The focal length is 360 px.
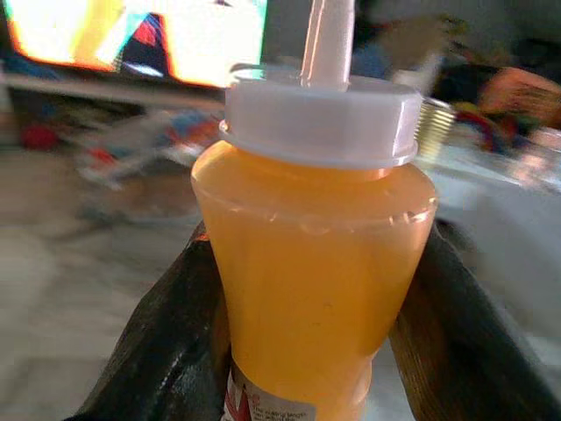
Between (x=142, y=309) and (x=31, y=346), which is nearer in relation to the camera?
(x=142, y=309)

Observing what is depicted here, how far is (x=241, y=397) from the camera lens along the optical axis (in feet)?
0.26

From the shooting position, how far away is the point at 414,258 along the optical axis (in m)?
0.06

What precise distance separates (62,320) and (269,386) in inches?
41.18

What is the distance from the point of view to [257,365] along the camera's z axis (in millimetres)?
70

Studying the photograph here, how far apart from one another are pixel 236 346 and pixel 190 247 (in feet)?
0.07

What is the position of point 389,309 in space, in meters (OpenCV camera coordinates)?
(0.020, 0.019, 0.066)

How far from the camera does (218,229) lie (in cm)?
6.0

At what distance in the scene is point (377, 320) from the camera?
0.215ft

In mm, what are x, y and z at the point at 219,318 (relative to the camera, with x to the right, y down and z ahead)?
(-11, 20, 64)

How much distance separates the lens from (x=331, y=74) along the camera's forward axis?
0.206ft

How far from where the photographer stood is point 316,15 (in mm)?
61

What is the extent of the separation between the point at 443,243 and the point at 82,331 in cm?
103.5

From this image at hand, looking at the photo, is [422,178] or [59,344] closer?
[422,178]

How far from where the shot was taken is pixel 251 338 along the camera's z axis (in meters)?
0.07

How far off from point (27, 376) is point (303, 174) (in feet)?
3.44

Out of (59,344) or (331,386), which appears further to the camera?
(59,344)
